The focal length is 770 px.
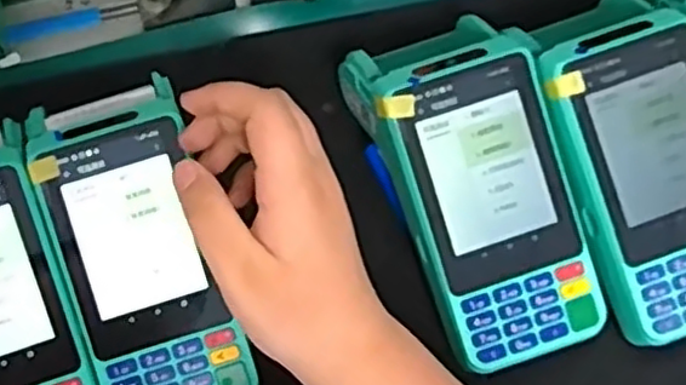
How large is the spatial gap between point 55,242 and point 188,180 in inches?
3.22

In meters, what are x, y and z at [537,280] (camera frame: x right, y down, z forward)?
(0.090, 0.042, 0.388)

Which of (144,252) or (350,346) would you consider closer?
(350,346)

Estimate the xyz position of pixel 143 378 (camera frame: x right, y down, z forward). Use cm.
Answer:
(-9.3, 8.7, 34.9)

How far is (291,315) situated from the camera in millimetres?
307

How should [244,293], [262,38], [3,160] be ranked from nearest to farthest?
[244,293]
[3,160]
[262,38]

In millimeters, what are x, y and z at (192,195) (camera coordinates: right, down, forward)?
(-62, 1, 310)

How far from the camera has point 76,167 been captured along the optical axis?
34.4 cm

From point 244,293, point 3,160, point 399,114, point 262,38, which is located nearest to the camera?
point 244,293

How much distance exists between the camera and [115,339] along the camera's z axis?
0.35 meters

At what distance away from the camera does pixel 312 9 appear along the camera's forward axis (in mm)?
443

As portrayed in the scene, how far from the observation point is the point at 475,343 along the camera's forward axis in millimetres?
379

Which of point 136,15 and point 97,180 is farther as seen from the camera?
point 136,15

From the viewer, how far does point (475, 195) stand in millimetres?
384

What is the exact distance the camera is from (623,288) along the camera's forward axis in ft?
1.29

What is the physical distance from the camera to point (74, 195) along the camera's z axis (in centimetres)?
34.4

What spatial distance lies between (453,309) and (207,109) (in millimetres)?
150

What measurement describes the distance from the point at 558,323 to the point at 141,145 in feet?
0.71

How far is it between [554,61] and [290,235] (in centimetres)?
16.6

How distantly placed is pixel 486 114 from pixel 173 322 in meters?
0.18

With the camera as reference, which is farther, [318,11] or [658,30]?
[318,11]

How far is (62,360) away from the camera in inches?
13.43

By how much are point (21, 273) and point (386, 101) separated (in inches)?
7.42
